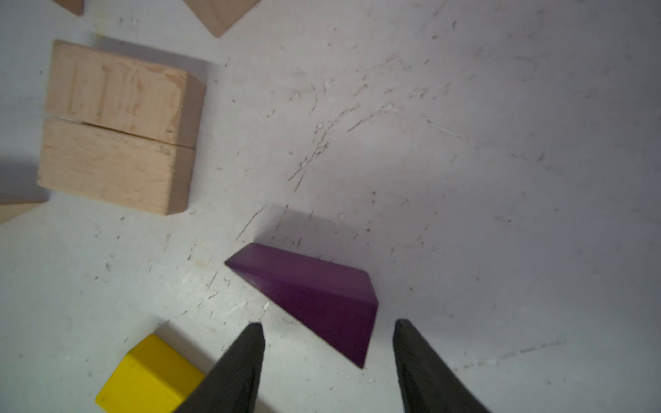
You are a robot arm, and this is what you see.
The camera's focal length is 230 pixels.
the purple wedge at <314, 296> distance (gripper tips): 2.2 centimetres
